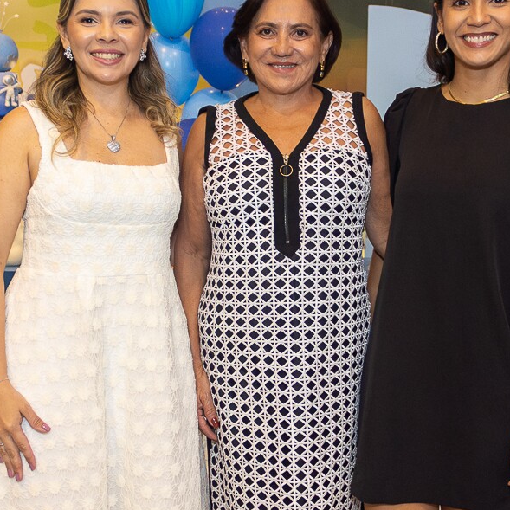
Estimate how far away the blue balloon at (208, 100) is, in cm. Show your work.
Edges: (180, 118), (233, 94)
True size ≈ 21.2 cm
Size in pixels = √((233 - 180)² + (118 - 94)²) = 58 px
Focal length ≈ 800 px
Depth = focal length · true size / size in pixels = 800 · 21.2 / 58 = 292.4 cm
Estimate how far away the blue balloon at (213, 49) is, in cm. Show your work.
Edges: (211, 9), (223, 90)
True size ≈ 28.9 cm
Size in pixels = √((223 - 211)² + (90 - 9)²) = 82 px
Depth = focal length · true size / size in pixels = 800 · 28.9 / 82 = 282.0 cm
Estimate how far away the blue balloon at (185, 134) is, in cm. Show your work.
Edges: (193, 117), (181, 151)
True size ≈ 12.6 cm
Size in pixels = √((193 - 181)² + (151 - 117)²) = 36 px
Depth = focal length · true size / size in pixels = 800 · 12.6 / 36 = 280.0 cm
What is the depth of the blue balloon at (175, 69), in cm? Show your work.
Edges: (158, 33), (181, 105)
True size ≈ 28.2 cm
Size in pixels = √((181 - 158)² + (105 - 33)²) = 76 px
Depth = focal length · true size / size in pixels = 800 · 28.2 / 76 = 296.8 cm
